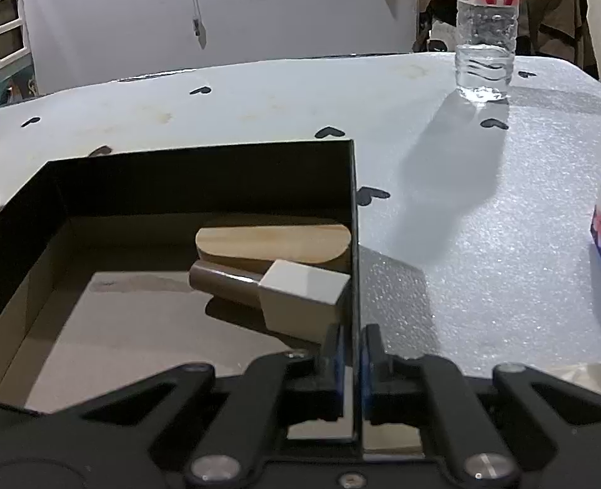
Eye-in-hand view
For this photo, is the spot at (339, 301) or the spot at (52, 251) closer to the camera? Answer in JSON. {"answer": "spot at (339, 301)"}
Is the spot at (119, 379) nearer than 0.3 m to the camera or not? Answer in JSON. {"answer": true}
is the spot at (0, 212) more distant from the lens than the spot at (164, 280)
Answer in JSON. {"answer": false}
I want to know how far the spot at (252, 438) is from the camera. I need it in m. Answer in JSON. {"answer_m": 0.064}
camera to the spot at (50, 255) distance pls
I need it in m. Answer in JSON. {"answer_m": 0.268}
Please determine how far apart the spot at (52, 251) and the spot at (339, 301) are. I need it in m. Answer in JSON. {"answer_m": 0.191}
